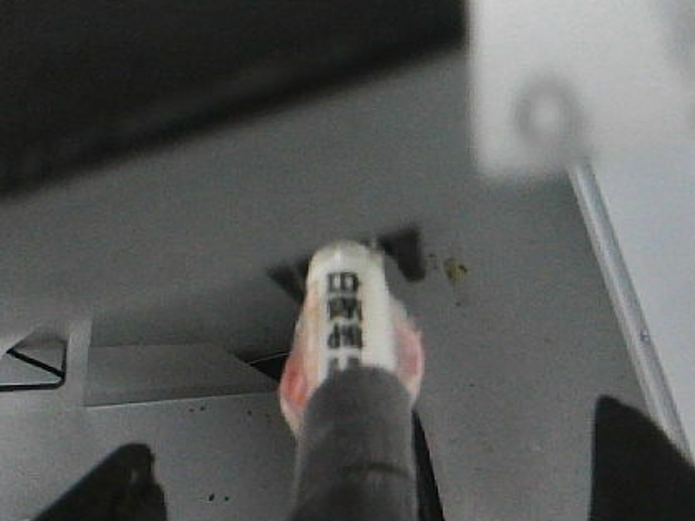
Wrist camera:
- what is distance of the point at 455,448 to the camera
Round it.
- About 1.12 m
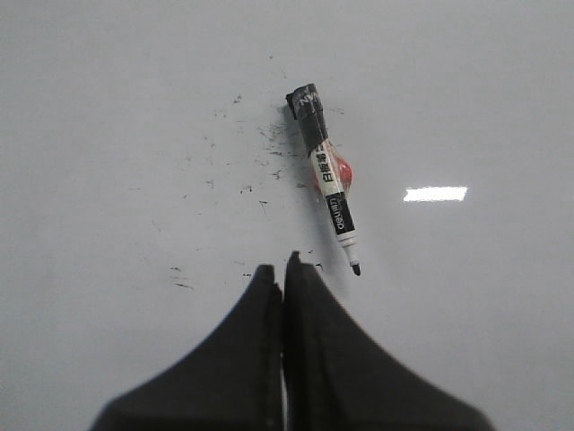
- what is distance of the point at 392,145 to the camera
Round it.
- About 0.33 m
